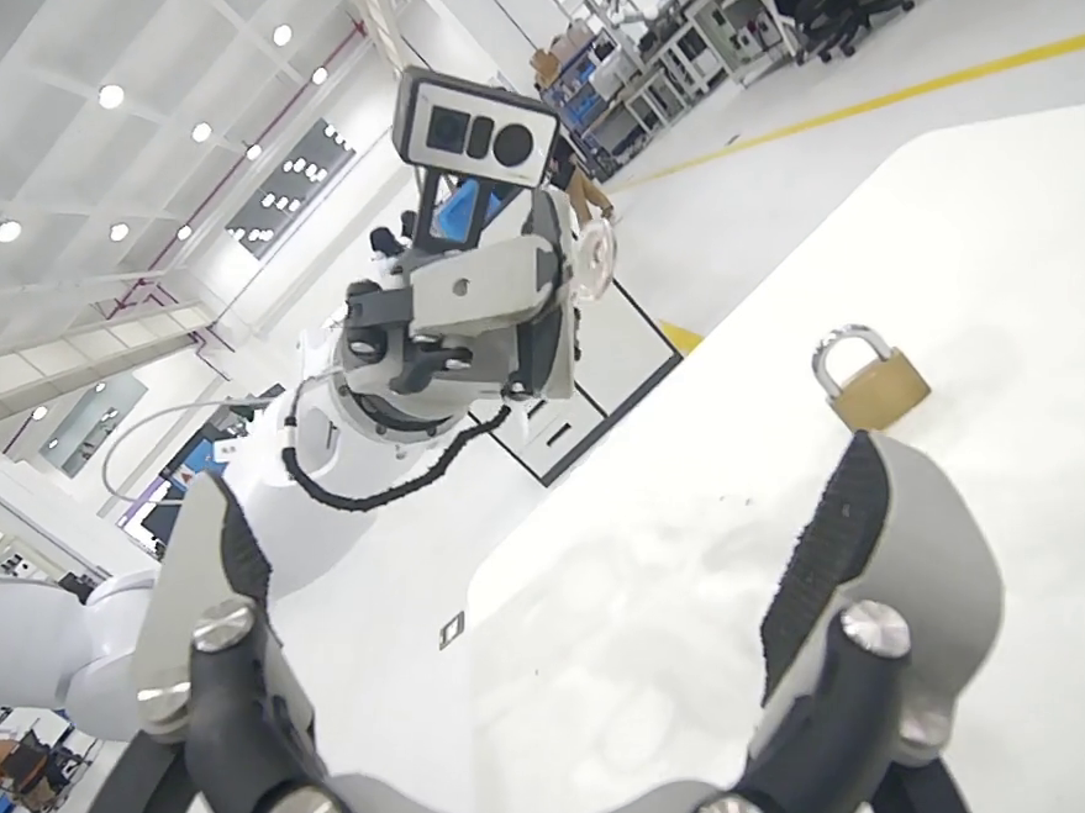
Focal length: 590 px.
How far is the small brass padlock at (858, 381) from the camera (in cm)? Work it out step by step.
True span ≈ 4.3 cm
Edge pixels: (829, 404), (898, 350)
Span in the image = √((898 - 829)² + (404 - 350)²) = 88 px
Distance from the camera = focal length × true span / span in the image = 590 × 4.3 / 88 = 28.8 cm
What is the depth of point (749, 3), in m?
4.215
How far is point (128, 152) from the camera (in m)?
4.728
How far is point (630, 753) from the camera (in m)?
0.295
